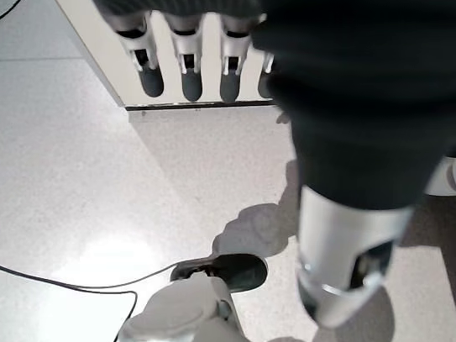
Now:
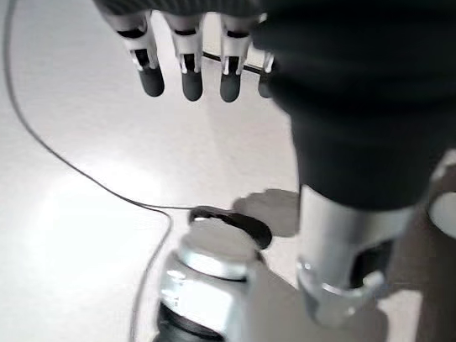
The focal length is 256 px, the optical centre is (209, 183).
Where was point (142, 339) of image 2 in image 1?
out of view
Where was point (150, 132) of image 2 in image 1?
[102, 204]
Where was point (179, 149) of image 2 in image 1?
[138, 211]
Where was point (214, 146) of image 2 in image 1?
[174, 194]
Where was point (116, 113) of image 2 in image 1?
[60, 199]
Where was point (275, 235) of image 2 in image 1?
[269, 263]
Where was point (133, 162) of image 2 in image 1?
[93, 243]
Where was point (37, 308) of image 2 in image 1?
out of view
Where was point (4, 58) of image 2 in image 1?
out of view
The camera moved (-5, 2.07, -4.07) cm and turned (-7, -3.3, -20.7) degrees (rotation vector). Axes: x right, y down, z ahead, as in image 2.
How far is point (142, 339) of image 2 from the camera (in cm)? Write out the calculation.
Same point in image 1: out of view, so can't triangulate
Depth by eye ≈ 54.3 cm
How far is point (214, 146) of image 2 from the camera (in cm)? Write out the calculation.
Same point in image 1: (174, 194)
Lens distortion: small
Without the rotation = (174, 194) rotated by (7, 3.3, 20.7) degrees = (192, 153)
Shift in x = 192 - 214 = -22 px
Pixels from centre = 192 - 209 = -17 px
Depth = (focal length · move right - pixels from centre · move ahead) / shift = (256 · (-5) - (-17) · (-4.07)) / (-22) = (-1280 - 69.19) / (-22) = -1349.19 / (-22) = 61.3 cm
